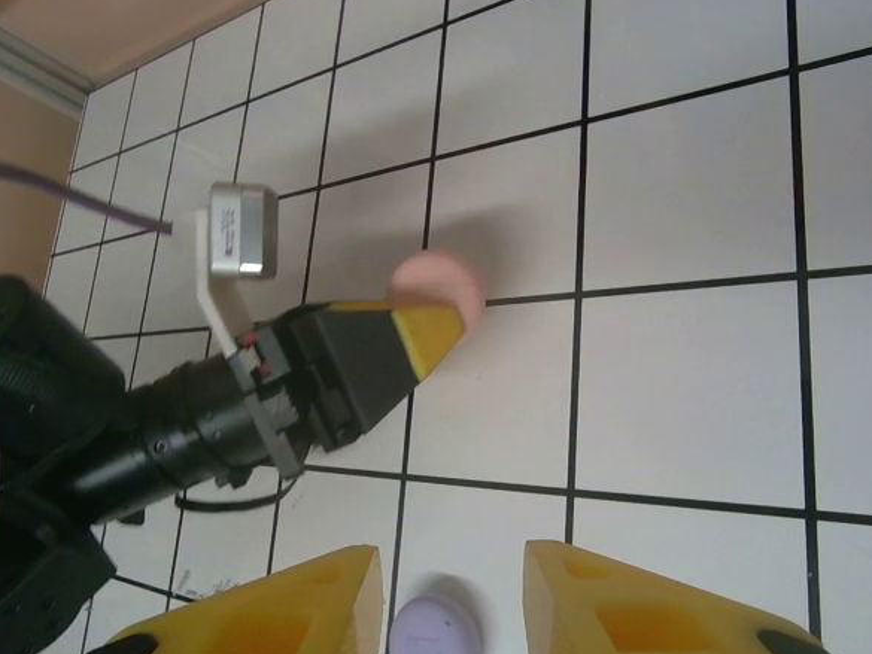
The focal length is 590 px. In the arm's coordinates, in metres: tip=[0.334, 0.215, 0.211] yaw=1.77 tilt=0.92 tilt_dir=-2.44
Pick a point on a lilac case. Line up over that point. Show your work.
Lilac case: at (437, 648)
Where the gripper would land: (694, 550)
Gap right in the image ≈ -0.122 m
Gap up in the image ≈ -0.045 m
Image right, in the arm's axes = (cos(yaw), sin(yaw)) = (cos(1.77), sin(1.77)) = (-0.198, 0.980)
Image up, in the arm's axes = (-sin(yaw), cos(yaw)) = (-0.980, -0.198)
Move = gap right × image right + gap up × image up = -0.122 × (-0.198, 0.980) + (-0.045) × (-0.980, -0.198) = (0.068, -0.111) m
New position = tip + move = (0.334, 0.215) + (0.068, -0.111) = (0.402, 0.104) m
Length of the move = √(0.068² + (-0.111)²) = 0.130 m
Lined up before moving (within 0.02 m)? 0.130 ≥ 0.02, so no
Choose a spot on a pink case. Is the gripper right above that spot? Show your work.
Pink case: at (440, 288)
Where the gripper would land: (694, 550)
Gap right in the image ≈ -0.086 m
Gap up in the image ≈ 0.121 m
Image right, in the arm's axes = (cos(yaw), sin(yaw)) = (cos(1.77), sin(1.77)) = (-0.198, 0.980)
Image up, in the arm's axes = (-sin(yaw), cos(yaw)) = (-0.980, -0.198)
Move = gap right × image right + gap up × image up = -0.086 × (-0.198, 0.980) + 0.121 × (-0.980, -0.198) = (-0.102, -0.108) m
New position = tip + move = (0.334, 0.215) + (-0.102, -0.108) = (0.232, 0.107) m
Length of the move = √((-0.102)² + (-0.108)²) = 0.149 m
Lined up (within 0.02 m)? 0.149 ≥ 0.02, so no
